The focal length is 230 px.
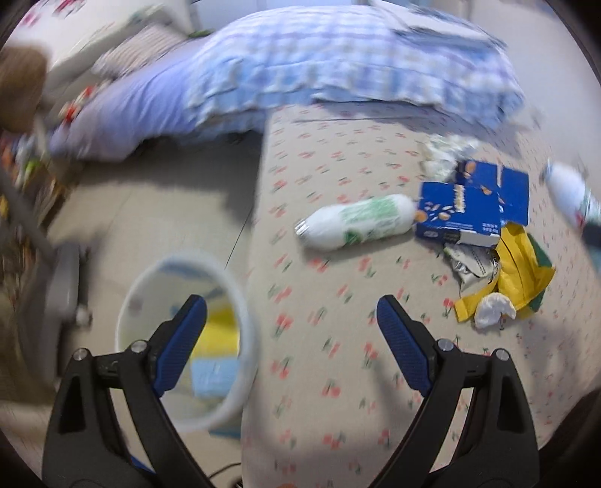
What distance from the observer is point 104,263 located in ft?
2.029

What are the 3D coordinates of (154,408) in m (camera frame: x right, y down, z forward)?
(-0.038, 0.048, 0.042)

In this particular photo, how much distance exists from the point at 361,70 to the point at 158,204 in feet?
2.470

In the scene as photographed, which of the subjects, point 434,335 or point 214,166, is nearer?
point 434,335

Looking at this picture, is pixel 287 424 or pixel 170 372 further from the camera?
pixel 287 424

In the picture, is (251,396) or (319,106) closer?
(251,396)

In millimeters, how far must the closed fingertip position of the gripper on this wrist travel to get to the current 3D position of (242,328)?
67

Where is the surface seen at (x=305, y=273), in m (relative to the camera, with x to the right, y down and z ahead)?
(0.013, 0.034, 0.207)

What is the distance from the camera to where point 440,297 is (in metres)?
0.178

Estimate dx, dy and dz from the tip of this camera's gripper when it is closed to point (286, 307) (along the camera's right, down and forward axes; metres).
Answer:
(-0.004, 0.026, 0.061)

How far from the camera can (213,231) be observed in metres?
0.638

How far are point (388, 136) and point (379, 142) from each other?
2.9cm

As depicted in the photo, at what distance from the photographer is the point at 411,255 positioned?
0.674 feet

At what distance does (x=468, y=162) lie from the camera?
20.9 cm

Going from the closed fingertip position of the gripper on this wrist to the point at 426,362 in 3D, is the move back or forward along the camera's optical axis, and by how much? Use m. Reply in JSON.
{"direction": "back", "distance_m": 0.069}

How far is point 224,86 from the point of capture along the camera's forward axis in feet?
1.165

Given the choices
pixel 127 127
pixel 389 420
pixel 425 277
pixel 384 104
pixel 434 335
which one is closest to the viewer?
pixel 389 420

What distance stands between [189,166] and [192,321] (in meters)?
0.869

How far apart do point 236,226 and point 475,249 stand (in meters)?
0.572

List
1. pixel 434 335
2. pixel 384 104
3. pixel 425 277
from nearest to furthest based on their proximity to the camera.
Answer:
pixel 434 335, pixel 425 277, pixel 384 104

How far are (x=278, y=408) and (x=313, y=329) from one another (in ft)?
0.240

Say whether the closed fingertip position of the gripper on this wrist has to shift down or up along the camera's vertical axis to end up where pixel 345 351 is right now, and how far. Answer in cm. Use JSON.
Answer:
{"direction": "down", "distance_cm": 5.9}

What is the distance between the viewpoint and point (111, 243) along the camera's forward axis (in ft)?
2.178

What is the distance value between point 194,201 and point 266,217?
21.95 inches

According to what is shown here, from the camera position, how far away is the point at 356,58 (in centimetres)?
28.1

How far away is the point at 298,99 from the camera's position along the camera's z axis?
0.356 metres

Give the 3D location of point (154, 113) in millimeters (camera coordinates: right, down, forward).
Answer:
(-411, -368, 533)
